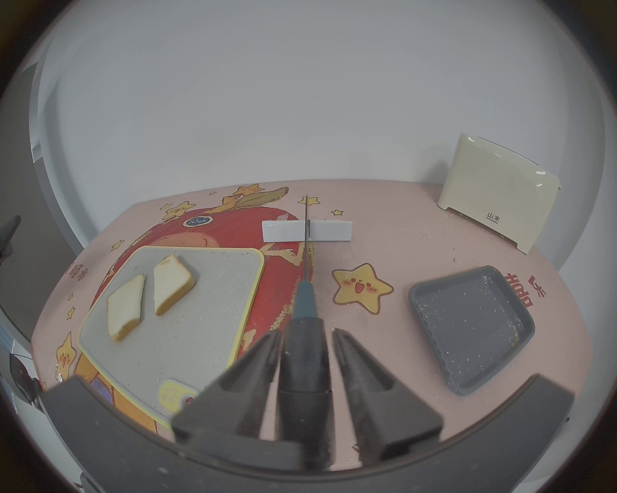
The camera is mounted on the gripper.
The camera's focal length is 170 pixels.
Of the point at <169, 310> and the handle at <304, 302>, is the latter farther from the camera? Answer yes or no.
No.
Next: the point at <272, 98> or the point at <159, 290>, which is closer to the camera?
The point at <159, 290>.
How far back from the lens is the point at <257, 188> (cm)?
Approximately 37.9 centimeters.
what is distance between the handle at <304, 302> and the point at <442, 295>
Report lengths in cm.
Approximately 15.4 centimeters.
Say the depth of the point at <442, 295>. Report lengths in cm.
Approximately 14.0 centimeters.
